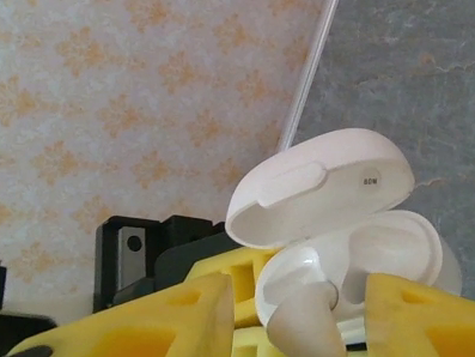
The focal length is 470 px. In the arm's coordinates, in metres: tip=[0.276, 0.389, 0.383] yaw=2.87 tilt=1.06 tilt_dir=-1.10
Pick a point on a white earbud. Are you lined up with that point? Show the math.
White earbud: pixel (302, 331)
Where the gripper would land, going straight down: (306, 293)
Offset right in the image ≈ 0.002 m
Offset up in the image ≈ -0.007 m
Image right, in the arm's axes = (cos(yaw), sin(yaw)) = (cos(2.87), sin(2.87)) = (-0.963, 0.268)
Image up, in the arm's axes = (-sin(yaw), cos(yaw)) = (-0.268, -0.963)
Move = offset right × image right + offset up × image up = 0.002 × (-0.963, 0.268) + (-0.007) × (-0.268, -0.963) = (0.000, 0.007) m
Goal = tip + move = (0.276, 0.389) + (0.000, 0.007) = (0.276, 0.396) m
Distance to move = √(0.000² + 0.007²) = 0.007 m
Lined up (within 0.02 m)? 0.007 < 0.02, so yes
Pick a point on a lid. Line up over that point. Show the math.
Lid: pixel (339, 176)
Where the gripper would land, going straight down: (306, 293)
Offset right in the image ≈ 0.005 m
Offset up in the image ≈ 0.023 m
Image right, in the arm's axes = (cos(yaw), sin(yaw)) = (cos(2.87), sin(2.87)) = (-0.963, 0.268)
Image up, in the arm's axes = (-sin(yaw), cos(yaw)) = (-0.268, -0.963)
Move = offset right × image right + offset up × image up = 0.005 × (-0.963, 0.268) + 0.023 × (-0.268, -0.963) = (-0.011, -0.021) m
Goal = tip + move = (0.276, 0.389) + (-0.011, -0.021) = (0.265, 0.368) m
Distance to move = √((-0.011)² + (-0.021)²) = 0.024 m
Lined up before moving (within 0.02 m)? 0.024 ≥ 0.02, so no
